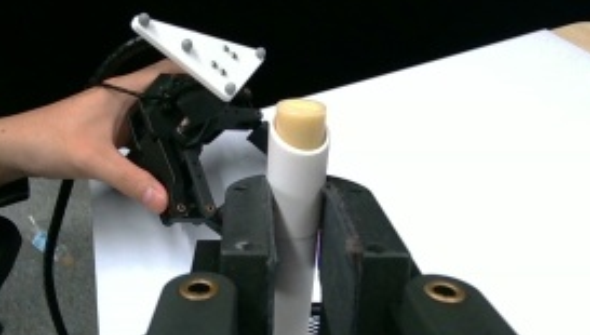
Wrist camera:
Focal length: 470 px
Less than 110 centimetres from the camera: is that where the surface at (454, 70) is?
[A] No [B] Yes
B
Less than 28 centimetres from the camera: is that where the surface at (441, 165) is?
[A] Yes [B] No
B
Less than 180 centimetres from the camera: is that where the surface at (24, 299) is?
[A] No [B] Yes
B
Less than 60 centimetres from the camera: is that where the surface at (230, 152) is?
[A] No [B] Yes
B
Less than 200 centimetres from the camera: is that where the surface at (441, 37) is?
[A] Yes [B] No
A
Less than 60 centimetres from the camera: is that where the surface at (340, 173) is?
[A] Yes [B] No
A
